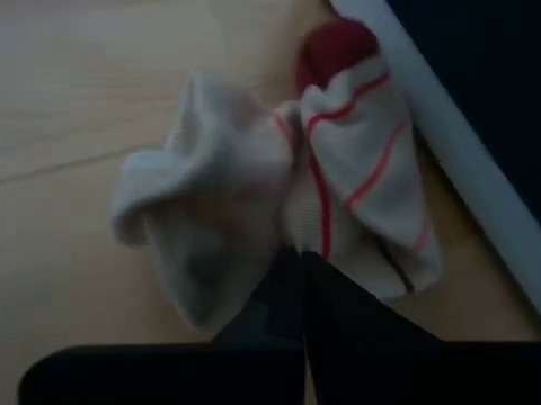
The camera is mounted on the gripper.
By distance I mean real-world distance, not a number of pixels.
Give me the direct distance from the spot at pixel x=260, y=82 to the spot at pixel x=415, y=20. Tell me briefly.
Close to 2.2 in.

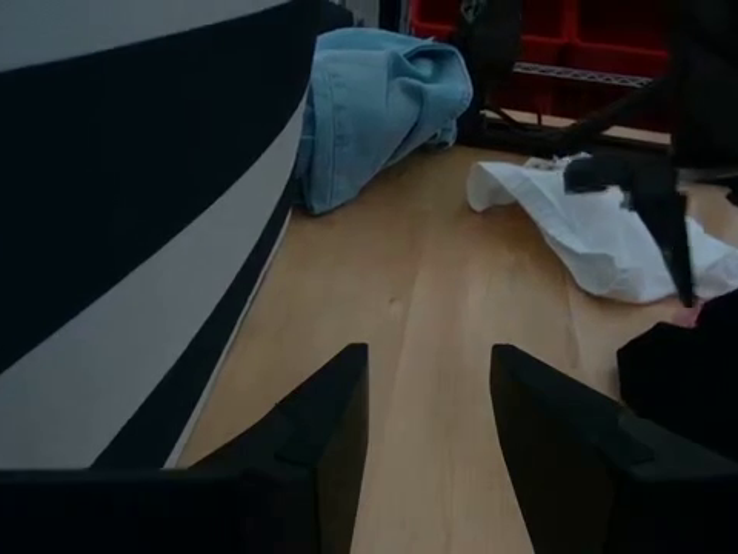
Give me the direct distance from the spot at pixel x=391, y=233 to the spot at pixel x=349, y=520. Tell me briefly.
Close to 15.9 in.

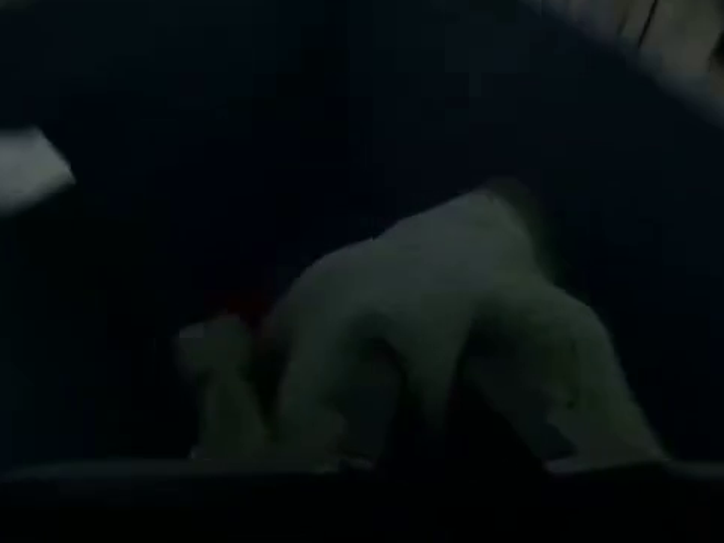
Give me the direct distance from the spot at pixel x=266, y=47 to the spot at pixel x=481, y=80. Tell me briefly.
Close to 5.1 in.

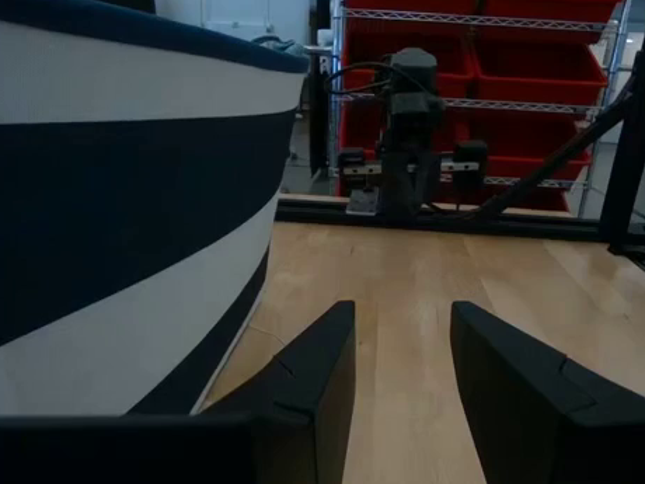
Give me the direct distance from the spot at pixel x=347, y=9 to the spot at pixel x=152, y=24. Tell me briefly.
Close to 76.5 in.

